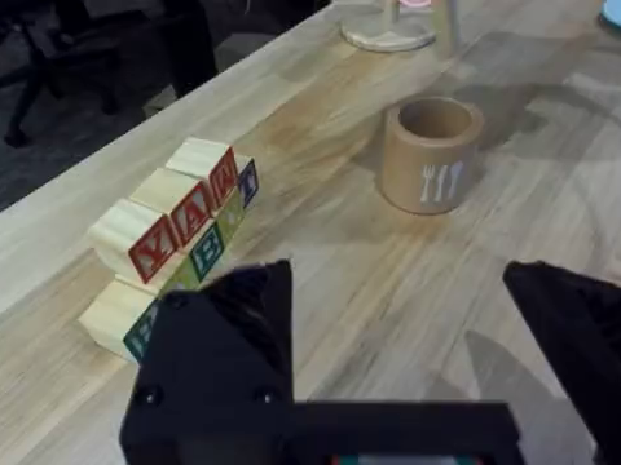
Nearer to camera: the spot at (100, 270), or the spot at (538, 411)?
the spot at (538, 411)
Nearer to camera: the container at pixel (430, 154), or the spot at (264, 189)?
the container at pixel (430, 154)
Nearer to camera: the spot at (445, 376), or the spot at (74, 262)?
the spot at (445, 376)
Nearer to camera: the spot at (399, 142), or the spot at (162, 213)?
the spot at (162, 213)
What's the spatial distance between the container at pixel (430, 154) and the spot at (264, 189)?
4.9 inches
